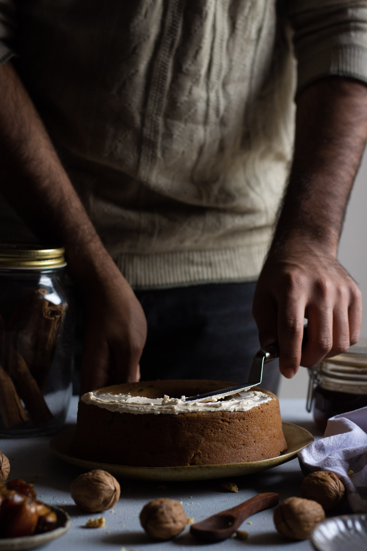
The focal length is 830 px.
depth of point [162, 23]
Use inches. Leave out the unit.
42
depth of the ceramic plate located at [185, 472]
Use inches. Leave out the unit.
29
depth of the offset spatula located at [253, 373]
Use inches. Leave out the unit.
34
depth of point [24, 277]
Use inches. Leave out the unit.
37
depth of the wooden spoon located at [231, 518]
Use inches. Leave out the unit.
27
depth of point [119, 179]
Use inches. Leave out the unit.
44
